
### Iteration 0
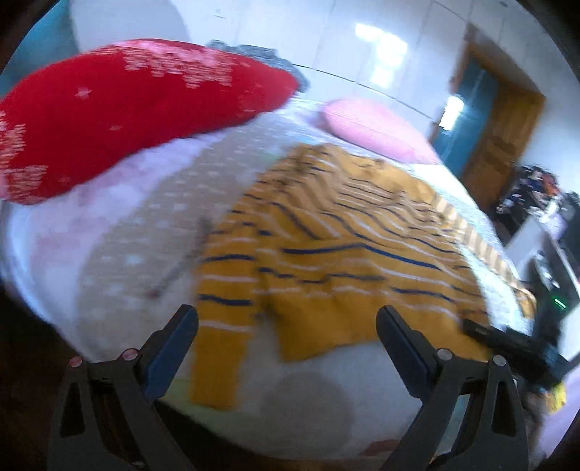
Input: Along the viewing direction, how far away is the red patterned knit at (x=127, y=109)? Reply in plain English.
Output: The depth of the red patterned knit at (x=127, y=109) is 24 centimeters.
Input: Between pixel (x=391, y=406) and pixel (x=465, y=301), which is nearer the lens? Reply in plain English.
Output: Of pixel (x=465, y=301) and pixel (x=391, y=406), the camera is closer to pixel (x=391, y=406).
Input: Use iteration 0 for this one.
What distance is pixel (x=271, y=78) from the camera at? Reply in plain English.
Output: The camera is separated from pixel (x=271, y=78) by 53 centimeters.
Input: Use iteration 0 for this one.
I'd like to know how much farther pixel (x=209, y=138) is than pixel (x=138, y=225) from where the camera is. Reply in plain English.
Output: The front-to-back separation from pixel (x=138, y=225) back to pixel (x=209, y=138) is 17 centimeters.

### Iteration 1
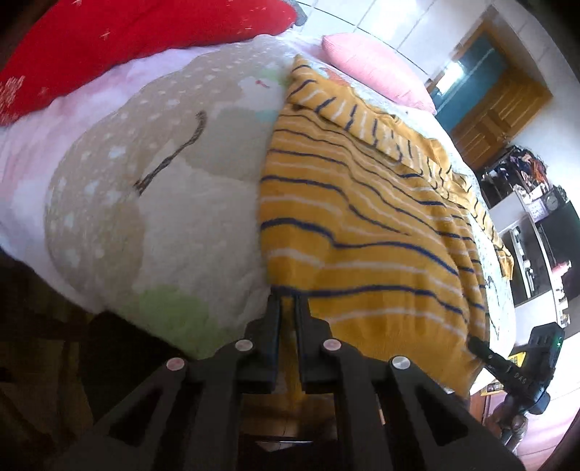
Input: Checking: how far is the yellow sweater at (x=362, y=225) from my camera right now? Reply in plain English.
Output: In this image, the depth of the yellow sweater at (x=362, y=225) is roughly 19 centimeters.
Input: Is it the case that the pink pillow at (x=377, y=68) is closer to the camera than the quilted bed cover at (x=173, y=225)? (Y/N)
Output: N.
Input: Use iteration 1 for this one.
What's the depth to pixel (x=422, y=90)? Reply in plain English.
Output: From the look of it, pixel (x=422, y=90) is 49 centimeters from the camera.
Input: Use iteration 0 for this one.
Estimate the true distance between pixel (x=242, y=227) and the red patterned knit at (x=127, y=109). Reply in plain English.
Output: Taking depth into account, pixel (x=242, y=227) and the red patterned knit at (x=127, y=109) are 30 centimeters apart.

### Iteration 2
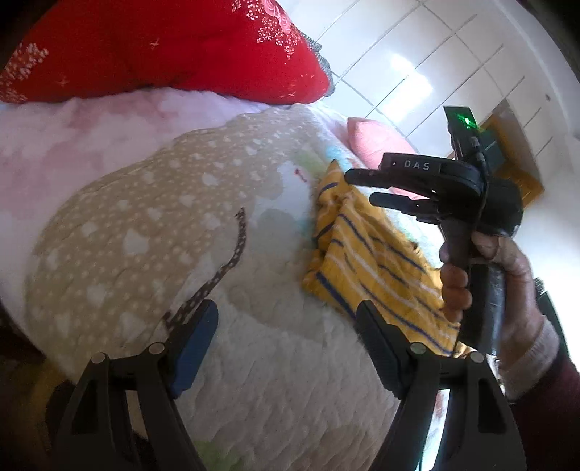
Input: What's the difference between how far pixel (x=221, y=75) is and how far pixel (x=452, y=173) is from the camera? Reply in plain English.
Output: From the viewpoint, pixel (x=221, y=75) is farther than pixel (x=452, y=173) by approximately 15 centimeters.
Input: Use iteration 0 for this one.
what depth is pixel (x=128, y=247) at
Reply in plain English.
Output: From where the picture was taken, pixel (x=128, y=247) is about 19 centimeters away.

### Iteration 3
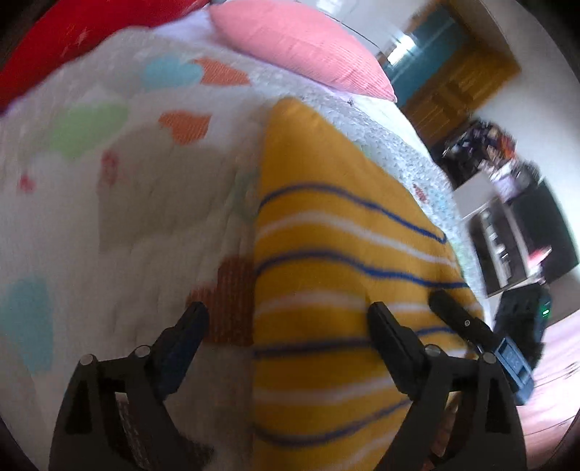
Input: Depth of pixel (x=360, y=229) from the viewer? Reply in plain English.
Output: From the lens, pixel (x=360, y=229) is about 13 centimeters away.
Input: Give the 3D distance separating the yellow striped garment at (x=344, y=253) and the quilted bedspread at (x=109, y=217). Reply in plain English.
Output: The yellow striped garment at (x=344, y=253) and the quilted bedspread at (x=109, y=217) sit about 15 centimeters from each other.
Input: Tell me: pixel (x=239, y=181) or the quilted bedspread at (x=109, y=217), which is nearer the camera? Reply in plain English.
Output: Of pixel (x=239, y=181) and the quilted bedspread at (x=109, y=217), nearest the camera position is the quilted bedspread at (x=109, y=217).
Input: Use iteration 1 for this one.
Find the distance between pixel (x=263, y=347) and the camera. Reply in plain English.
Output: Pixel (x=263, y=347) lies at roughly 8 centimeters from the camera.
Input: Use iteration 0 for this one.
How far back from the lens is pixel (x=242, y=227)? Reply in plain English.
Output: The camera is separated from pixel (x=242, y=227) by 23 centimeters.
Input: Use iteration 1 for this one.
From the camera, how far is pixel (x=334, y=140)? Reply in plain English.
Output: Pixel (x=334, y=140) appears at a camera distance of 24 centimeters.
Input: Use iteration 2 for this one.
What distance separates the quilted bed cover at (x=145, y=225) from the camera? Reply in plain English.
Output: The camera sees the quilted bed cover at (x=145, y=225) at a depth of 13 centimeters.
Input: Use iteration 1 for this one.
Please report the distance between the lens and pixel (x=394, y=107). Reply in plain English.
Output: Seen from the camera, pixel (x=394, y=107) lies at a depth of 52 centimeters.
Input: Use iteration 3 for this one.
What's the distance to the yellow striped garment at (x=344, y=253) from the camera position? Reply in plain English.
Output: The yellow striped garment at (x=344, y=253) is at a depth of 12 centimeters.
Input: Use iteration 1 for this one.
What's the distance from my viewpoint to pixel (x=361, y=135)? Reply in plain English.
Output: The range from the camera to pixel (x=361, y=135) is 27 centimeters.
